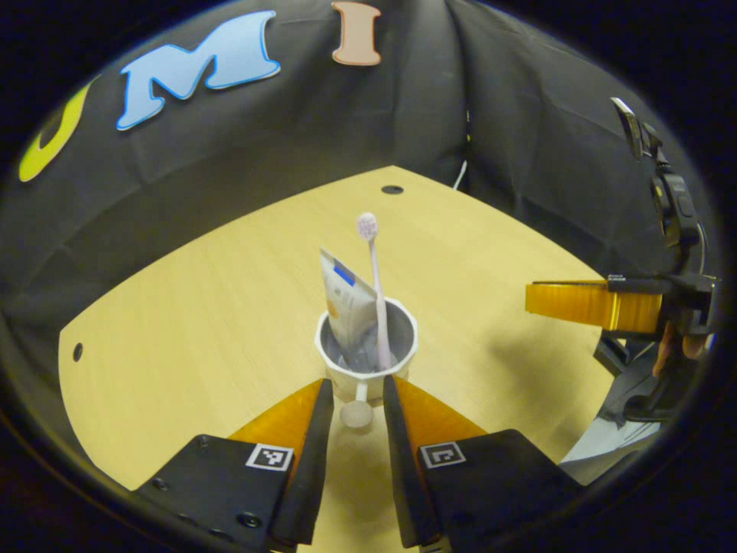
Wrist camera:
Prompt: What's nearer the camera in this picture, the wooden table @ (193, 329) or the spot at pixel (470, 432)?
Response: The spot at pixel (470, 432)

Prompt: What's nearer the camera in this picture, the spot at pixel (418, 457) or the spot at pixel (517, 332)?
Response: The spot at pixel (418, 457)

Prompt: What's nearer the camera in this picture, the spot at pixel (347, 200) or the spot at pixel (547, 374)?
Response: The spot at pixel (547, 374)

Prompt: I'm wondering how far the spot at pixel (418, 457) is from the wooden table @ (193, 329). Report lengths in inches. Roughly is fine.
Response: 12 in

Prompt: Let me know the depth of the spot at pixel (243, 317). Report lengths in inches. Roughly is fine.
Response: 10 in

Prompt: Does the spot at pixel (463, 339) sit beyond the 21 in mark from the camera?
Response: No

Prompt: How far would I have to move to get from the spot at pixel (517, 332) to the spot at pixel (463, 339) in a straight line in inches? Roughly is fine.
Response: 3 in

